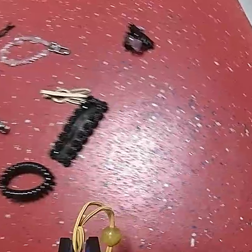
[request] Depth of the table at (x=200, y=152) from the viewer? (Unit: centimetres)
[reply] 23.1 centimetres
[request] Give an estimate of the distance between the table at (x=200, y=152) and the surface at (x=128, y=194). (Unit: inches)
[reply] 3.3 inches
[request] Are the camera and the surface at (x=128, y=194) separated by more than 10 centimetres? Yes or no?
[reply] yes
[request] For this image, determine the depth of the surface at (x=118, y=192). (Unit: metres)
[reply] 0.221 metres
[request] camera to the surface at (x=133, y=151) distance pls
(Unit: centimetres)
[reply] 23.7 centimetres
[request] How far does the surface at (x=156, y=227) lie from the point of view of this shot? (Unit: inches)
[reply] 8.0 inches
